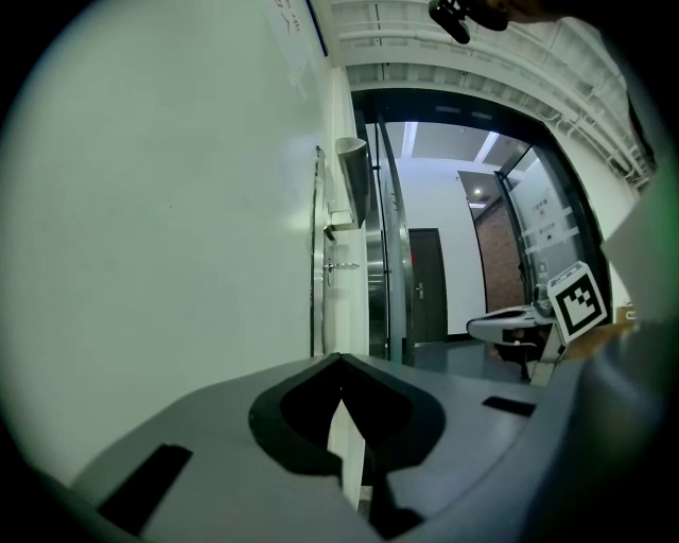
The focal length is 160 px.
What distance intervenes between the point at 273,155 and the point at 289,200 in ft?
0.143

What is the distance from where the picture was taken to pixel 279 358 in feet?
0.365

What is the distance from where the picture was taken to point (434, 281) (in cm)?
293.6

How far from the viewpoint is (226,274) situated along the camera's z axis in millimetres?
74

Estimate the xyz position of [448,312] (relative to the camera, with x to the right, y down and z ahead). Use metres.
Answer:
(2.216, 0.833, 2.802)

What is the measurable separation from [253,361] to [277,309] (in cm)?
4.3

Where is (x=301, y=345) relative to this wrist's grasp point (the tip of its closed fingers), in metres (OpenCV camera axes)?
(-0.045, 0.022, 0.041)

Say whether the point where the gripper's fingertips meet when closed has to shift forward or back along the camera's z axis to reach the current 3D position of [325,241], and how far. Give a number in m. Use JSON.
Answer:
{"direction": "forward", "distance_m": 0.100}

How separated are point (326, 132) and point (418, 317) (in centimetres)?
328.8

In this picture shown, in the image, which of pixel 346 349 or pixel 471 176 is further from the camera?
pixel 471 176

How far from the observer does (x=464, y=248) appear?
9.651ft

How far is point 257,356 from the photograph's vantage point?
8.9cm

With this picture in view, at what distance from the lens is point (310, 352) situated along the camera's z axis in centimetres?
16.8

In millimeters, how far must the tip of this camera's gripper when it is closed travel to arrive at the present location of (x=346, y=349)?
152

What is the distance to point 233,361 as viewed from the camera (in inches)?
2.76

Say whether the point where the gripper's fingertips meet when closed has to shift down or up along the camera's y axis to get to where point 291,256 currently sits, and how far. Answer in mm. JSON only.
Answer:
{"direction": "up", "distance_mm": 67}

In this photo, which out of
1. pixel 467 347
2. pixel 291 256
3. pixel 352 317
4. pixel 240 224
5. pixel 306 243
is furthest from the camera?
pixel 467 347

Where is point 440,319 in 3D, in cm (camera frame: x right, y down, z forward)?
(204.8, 97.4, 280.6)

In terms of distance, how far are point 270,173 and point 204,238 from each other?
0.081 metres

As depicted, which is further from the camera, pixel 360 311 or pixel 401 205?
pixel 401 205

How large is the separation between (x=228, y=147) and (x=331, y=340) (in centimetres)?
23.6

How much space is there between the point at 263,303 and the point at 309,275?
8.4 centimetres

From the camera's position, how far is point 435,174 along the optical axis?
330.9 cm

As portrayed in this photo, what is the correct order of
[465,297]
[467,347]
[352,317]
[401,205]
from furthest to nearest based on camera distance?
1. [465,297]
2. [467,347]
3. [401,205]
4. [352,317]

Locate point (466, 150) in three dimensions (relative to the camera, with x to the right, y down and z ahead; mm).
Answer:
(3554, -3368, 3082)

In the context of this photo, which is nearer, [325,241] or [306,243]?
[306,243]

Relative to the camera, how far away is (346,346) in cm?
24.4
